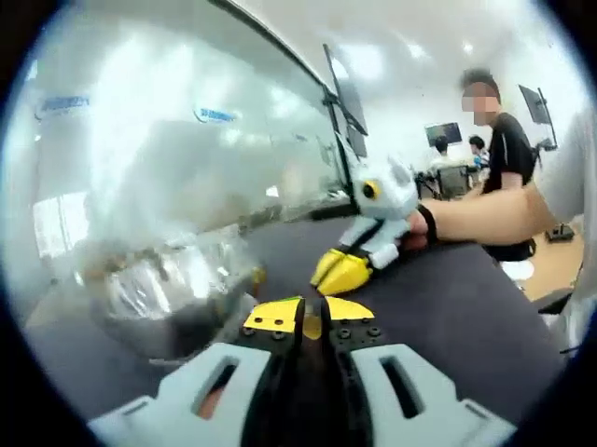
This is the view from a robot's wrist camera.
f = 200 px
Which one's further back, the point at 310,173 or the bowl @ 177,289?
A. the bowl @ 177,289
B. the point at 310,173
B. the point at 310,173
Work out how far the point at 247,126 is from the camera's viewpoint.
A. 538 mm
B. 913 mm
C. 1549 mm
B. 913 mm
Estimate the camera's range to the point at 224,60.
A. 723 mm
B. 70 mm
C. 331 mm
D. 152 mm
A. 723 mm
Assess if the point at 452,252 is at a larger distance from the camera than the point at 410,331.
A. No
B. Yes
B. Yes
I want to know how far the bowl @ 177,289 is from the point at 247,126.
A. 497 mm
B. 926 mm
B. 926 mm
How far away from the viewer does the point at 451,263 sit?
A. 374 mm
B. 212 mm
B. 212 mm
